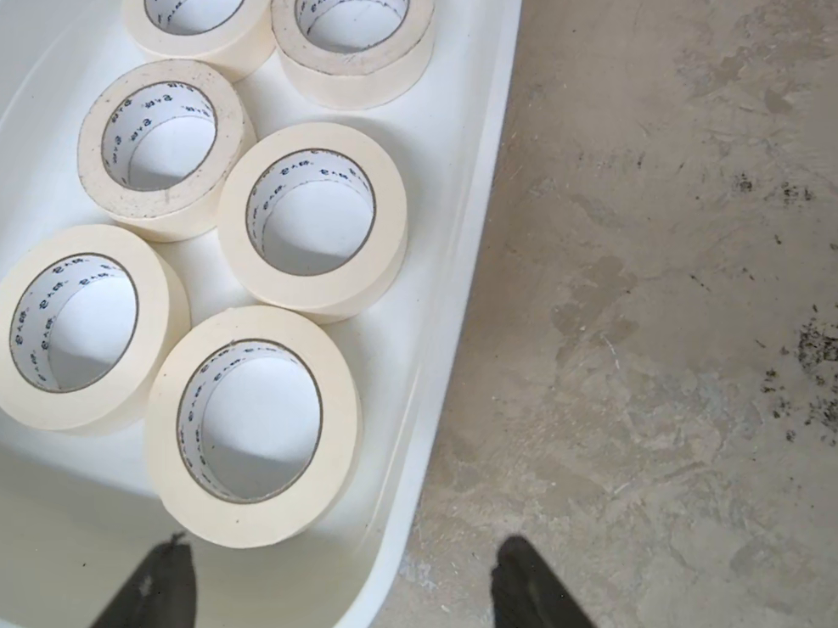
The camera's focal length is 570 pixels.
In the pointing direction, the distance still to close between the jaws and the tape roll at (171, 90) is 34.4 cm.
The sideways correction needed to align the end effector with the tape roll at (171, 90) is 11.8 cm to the left.
